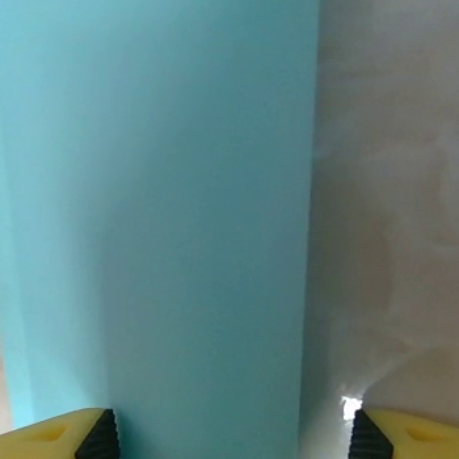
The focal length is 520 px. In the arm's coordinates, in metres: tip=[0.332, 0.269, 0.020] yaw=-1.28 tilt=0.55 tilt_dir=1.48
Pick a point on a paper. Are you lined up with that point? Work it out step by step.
Paper: at (156, 219)
Spot straight below the gripper: (260, 406)
Offset right in the picture: about -0.023 m
Offset up in the picture: about 0.035 m
Picture right, in the arm's axes = (cos(yaw), sin(yaw)) = (cos(-1.28), sin(-1.28)) = (0.287, -0.958)
Picture up, in the arm's axes = (-sin(yaw), cos(yaw)) = (0.958, 0.287)
Move = offset right * picture right + offset up * picture up = -0.023 * (0.287, -0.958) + 0.035 * (0.958, 0.287) = (0.027, 0.032) m
New position = tip + move = (0.332, 0.269) + (0.027, 0.032) = (0.359, 0.301) m
Length of the move = sqrt(0.027^2 + 0.032^2) = 0.042 m
Lined up (within 0.02 m)? 0.042 >= 0.02, so no
